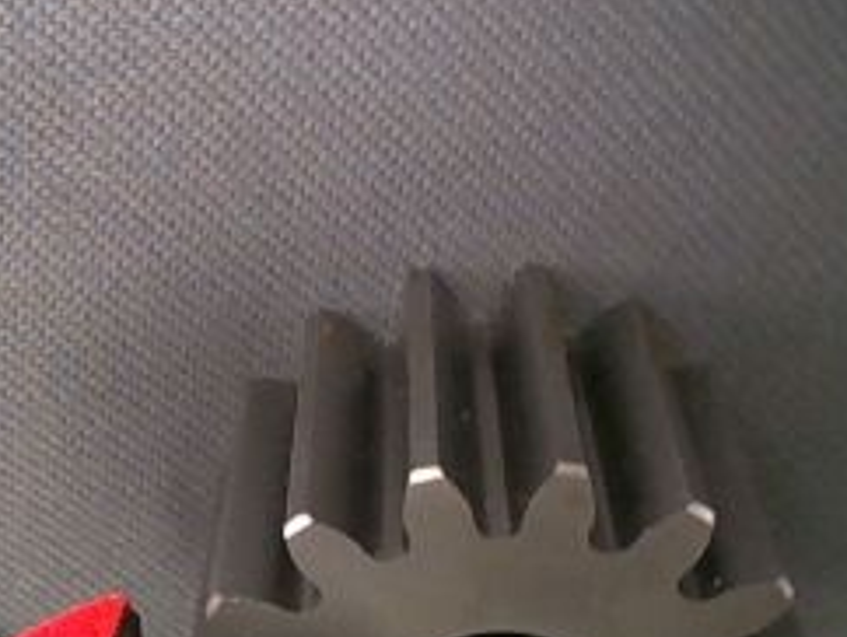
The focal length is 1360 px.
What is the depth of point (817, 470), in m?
0.113
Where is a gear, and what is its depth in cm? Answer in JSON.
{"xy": [603, 603], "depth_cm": 8.4}
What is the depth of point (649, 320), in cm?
10.3
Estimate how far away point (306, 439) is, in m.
0.089
